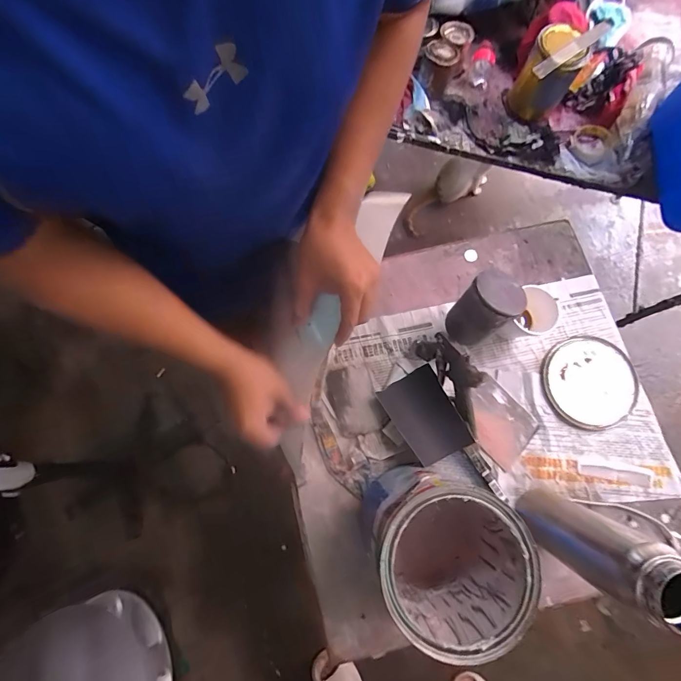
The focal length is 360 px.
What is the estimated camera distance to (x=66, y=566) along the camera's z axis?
1031 mm

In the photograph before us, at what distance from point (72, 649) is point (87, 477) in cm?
46.1

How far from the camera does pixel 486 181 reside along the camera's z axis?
1.547 meters

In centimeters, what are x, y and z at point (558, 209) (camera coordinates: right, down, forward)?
(89.5, -53.8, 150.0)

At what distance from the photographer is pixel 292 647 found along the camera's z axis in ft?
3.859

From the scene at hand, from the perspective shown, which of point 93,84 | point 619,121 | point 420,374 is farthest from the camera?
point 619,121

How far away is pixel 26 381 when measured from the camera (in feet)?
3.985

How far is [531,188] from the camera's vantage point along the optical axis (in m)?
1.531

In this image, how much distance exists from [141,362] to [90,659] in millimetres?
863

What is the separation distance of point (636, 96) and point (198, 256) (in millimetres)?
954

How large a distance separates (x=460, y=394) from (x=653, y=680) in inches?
52.16

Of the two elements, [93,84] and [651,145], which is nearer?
[93,84]

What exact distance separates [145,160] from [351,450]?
47.4cm

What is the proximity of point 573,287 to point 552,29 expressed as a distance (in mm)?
500

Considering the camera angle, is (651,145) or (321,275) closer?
(321,275)

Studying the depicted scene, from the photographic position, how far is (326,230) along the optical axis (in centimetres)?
41.0

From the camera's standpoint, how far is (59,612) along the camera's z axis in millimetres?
945

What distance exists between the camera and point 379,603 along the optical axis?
54.0cm

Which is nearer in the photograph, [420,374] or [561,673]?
[420,374]

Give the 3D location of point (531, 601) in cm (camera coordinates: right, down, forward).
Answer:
(19.4, 26.4, 37.0)

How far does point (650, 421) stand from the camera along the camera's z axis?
608mm

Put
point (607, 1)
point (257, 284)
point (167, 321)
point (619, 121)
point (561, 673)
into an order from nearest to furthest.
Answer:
1. point (167, 321)
2. point (257, 284)
3. point (619, 121)
4. point (607, 1)
5. point (561, 673)

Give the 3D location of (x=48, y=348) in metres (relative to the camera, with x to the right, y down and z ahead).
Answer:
(-1.056, 0.029, 1.318)
